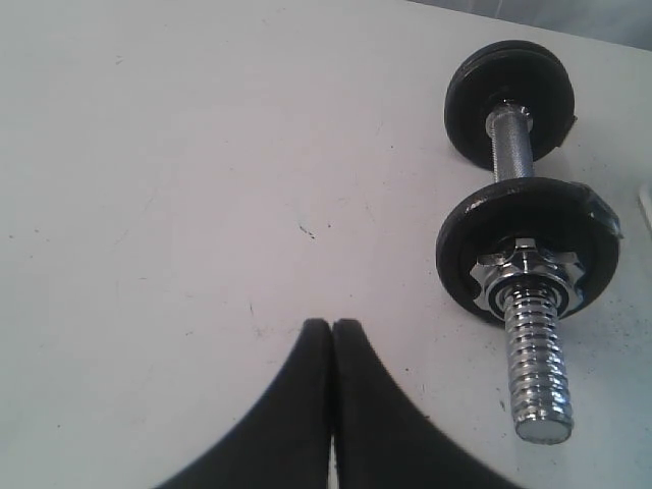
Operator: Point (147, 204) or point (47, 450): which one is farther away from the camera?
Robot: Point (147, 204)
Operator: Point (433, 417) or point (566, 149): which one is farther away from the camera?
Robot: Point (566, 149)
Operator: Point (44, 55) or point (342, 289): which one is farther away from the camera?
Robot: Point (44, 55)
Operator: How far into the scene is point (154, 470), counting from the camera?
Robot: About 0.206 m
Operator: Measure the straight-line distance from point (154, 470) to point (147, 204).
Robot: About 0.157 m
Operator: Judging from the image, how far is point (44, 55) from point (47, 450)?
Robot: About 0.328 m
Operator: distance from point (566, 149) to point (433, 417)?
Robot: About 0.293 m
